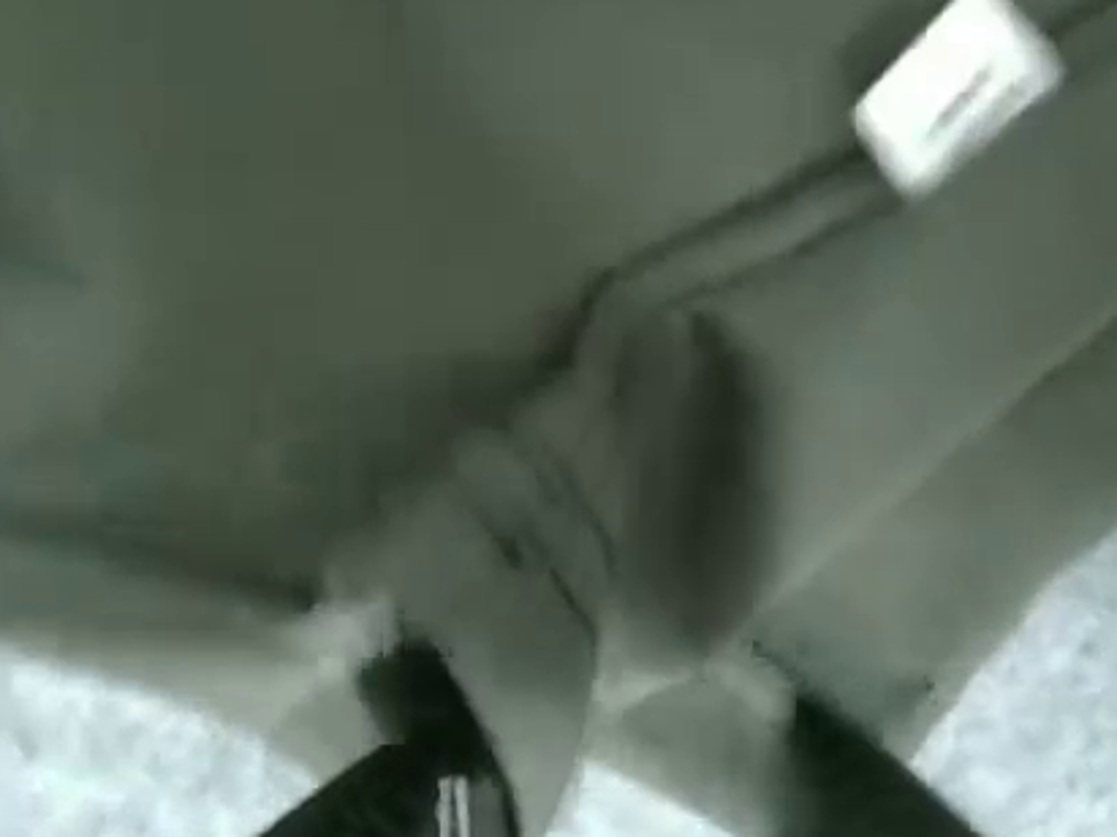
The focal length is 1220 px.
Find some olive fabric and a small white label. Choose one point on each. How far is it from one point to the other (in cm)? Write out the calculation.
Olive fabric: at (218, 256), depth ≈ 10.8 cm
Small white label: at (979, 66), depth ≈ 11.5 cm
Difference in the image plane ≈ 7.2 cm
Depth difference = 11.5 - 10.8 = 0.7 cm
Straight-line distance = √(difference in the image plane² + depth difference²) = √(7.2² + 0.7²) = 7.2 cm
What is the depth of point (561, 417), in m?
0.124
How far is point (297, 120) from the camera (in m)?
0.105
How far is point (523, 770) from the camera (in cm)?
12.8
